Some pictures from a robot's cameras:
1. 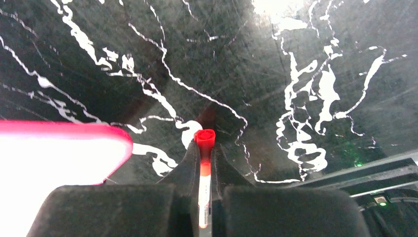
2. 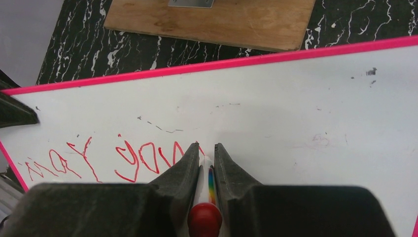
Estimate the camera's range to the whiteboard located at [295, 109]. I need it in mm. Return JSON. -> {"estimate_mm": 163}
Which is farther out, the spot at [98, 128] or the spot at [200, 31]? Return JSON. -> {"estimate": "spot at [200, 31]"}
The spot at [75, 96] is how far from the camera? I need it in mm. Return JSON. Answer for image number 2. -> {"estimate_mm": 197}
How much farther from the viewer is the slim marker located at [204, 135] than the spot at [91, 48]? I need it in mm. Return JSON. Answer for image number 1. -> {"estimate_mm": 28}
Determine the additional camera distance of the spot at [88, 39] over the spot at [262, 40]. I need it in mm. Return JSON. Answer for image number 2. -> {"estimate_mm": 184}
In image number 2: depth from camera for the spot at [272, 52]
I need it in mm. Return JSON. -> {"estimate_mm": 342}
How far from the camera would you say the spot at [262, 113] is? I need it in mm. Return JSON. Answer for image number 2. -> {"estimate_mm": 169}
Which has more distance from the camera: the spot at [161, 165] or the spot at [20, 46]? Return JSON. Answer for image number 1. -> {"estimate": "spot at [161, 165]"}
